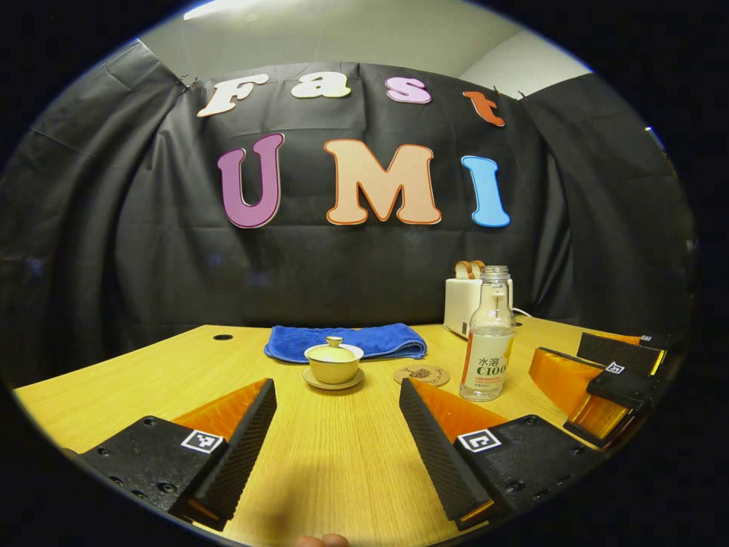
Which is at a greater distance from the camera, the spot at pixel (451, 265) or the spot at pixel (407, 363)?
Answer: It's the spot at pixel (451, 265).
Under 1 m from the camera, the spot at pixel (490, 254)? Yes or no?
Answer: yes
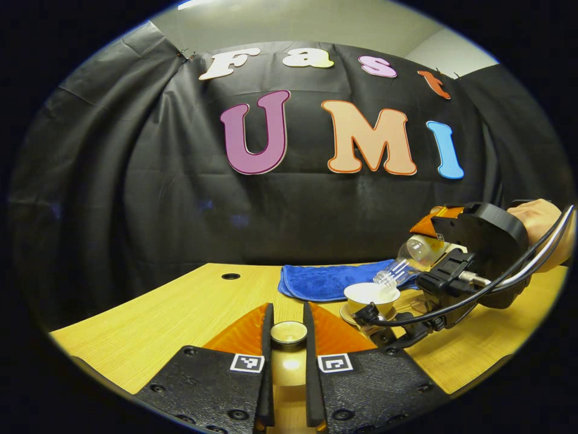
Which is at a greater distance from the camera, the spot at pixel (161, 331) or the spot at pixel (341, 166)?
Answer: It's the spot at pixel (341, 166).
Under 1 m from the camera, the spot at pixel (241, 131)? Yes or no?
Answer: yes
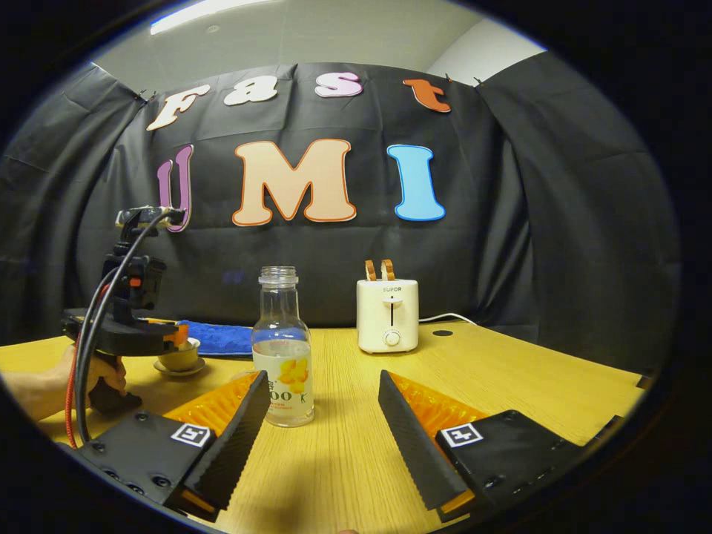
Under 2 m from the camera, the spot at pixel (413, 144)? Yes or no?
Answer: yes
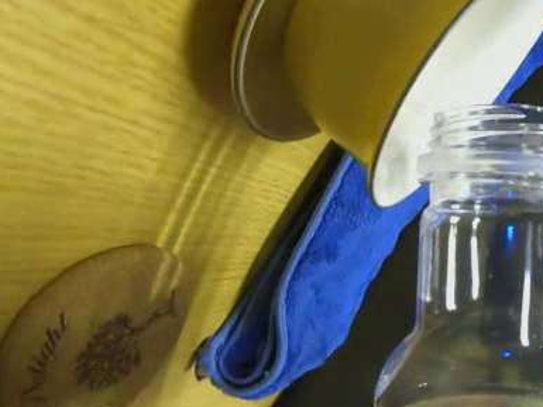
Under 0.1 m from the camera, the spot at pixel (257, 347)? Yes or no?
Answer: no
